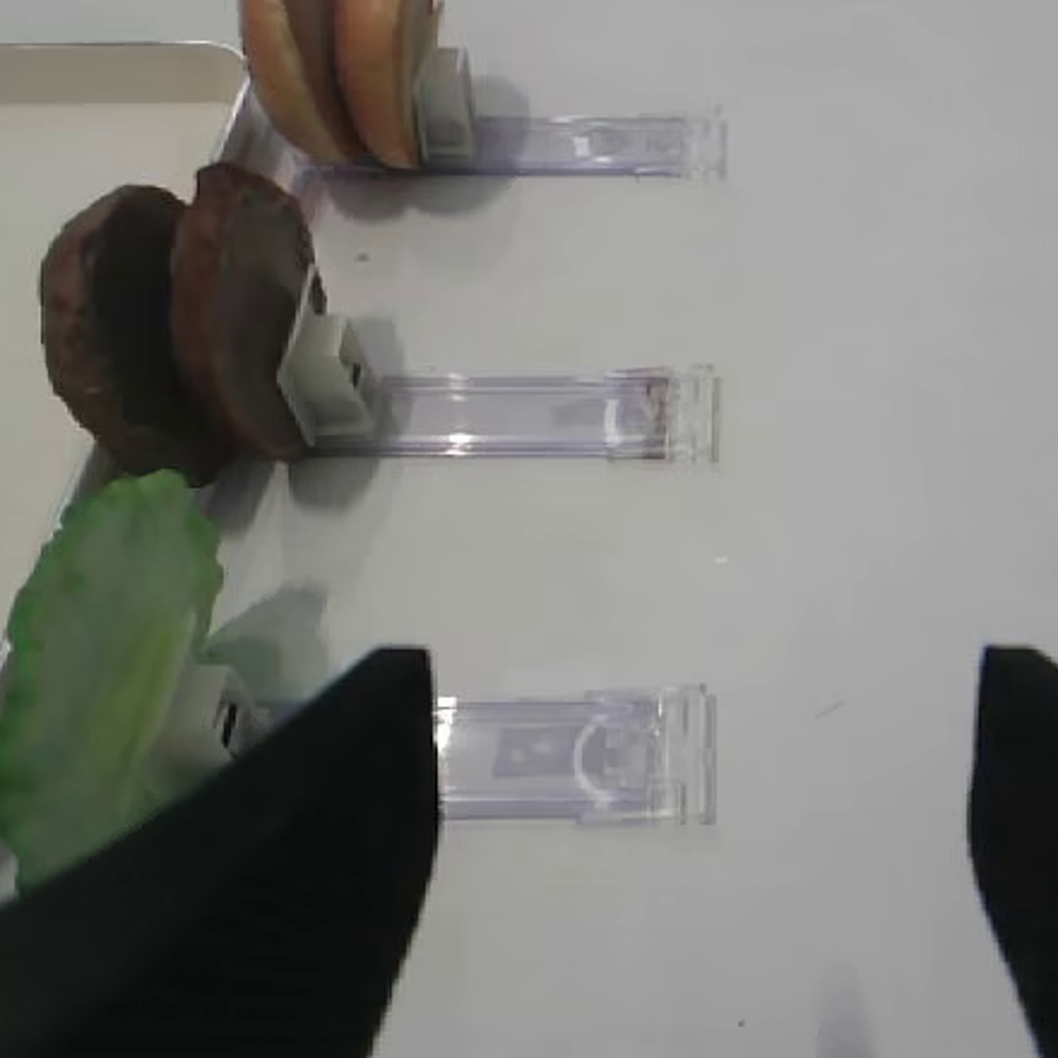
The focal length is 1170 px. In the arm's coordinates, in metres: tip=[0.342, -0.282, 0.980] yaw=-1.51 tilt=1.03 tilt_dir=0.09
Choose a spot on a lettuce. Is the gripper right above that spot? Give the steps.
Lettuce: pixel (102, 664)
Where the gripper would land: below the image
Error right in the image ≈ -0.139 m
Error up in the image ≈ 0.072 m
Image right, in the arm's axes = (cos(yaw), sin(yaw)) = (cos(-1.51), sin(-1.51)) = (0.061, -0.998)
Image up, in the arm's axes = (-sin(yaw), cos(yaw)) = (0.998, 0.061)
Move = error right · image right + error up · image up = -0.139 · (0.061, -0.998) + 0.072 · (0.998, 0.061) = (0.063, 0.143) m
Target = tip + move = (0.342, -0.282) + (0.063, 0.143) = (0.405, -0.139) m
Length of the move = √(0.063² + 0.143²) = 0.156 m
Lined up (within 0.02 m)? 0.156 ≥ 0.02, so no
